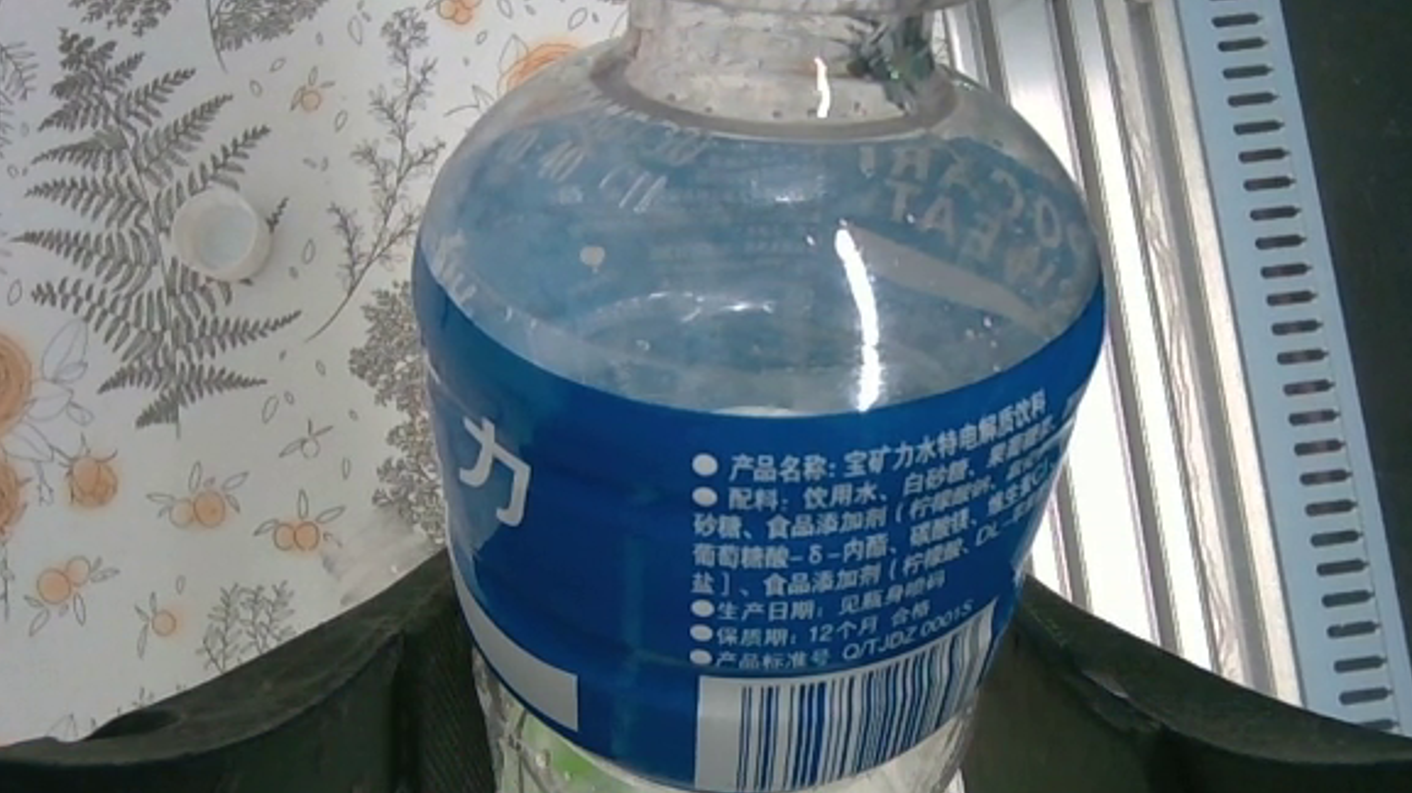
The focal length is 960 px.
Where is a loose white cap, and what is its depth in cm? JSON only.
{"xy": [228, 233], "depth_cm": 33.8}
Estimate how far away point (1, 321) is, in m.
0.349
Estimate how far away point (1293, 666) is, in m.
0.337
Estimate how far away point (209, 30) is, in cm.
36.2
